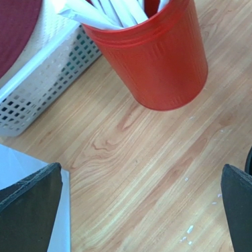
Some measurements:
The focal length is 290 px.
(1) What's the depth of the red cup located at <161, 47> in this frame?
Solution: It's 25.6 centimeters away.
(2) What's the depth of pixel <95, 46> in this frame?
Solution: It's 40.2 centimeters away.
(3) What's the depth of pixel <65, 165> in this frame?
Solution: It's 38.9 centimeters away.
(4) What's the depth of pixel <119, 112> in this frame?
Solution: It's 38.9 centimeters away.
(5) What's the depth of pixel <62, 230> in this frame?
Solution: It's 33.7 centimeters away.
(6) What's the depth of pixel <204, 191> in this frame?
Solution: It's 31.0 centimeters away.
